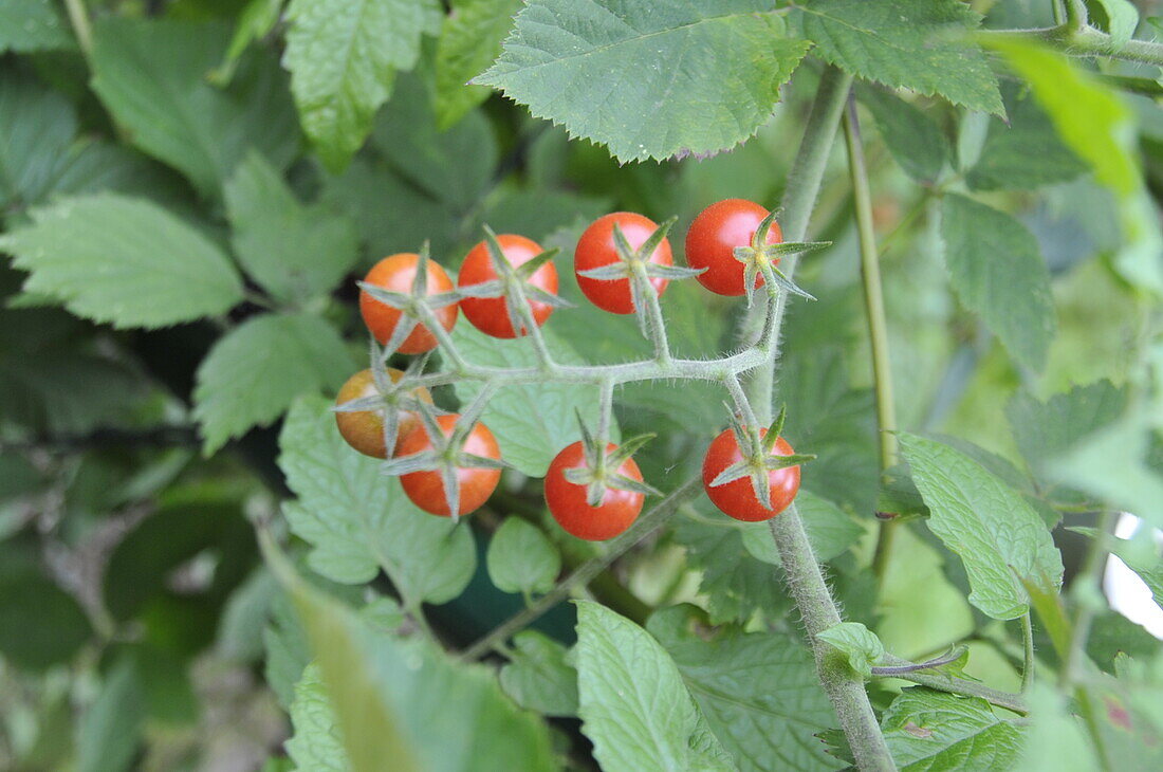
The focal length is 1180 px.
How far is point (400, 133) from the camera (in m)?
0.350
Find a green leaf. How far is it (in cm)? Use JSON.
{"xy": [365, 516], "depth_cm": 26.9}
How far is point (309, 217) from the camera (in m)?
0.330
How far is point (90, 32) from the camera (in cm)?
33.7
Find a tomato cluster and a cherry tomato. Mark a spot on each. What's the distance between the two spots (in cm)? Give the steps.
Tomato cluster: at (496, 311), depth ≈ 22.6 cm
Cherry tomato: at (466, 476), depth ≈ 22.2 cm
Difference across the image ≈ 3.2 cm
Depth difference = 22.6 − 22.2 = 0.4 cm
Distance = √(difference across the image² + depth difference²) = √(3.2² + 0.4²) = 3.2 cm
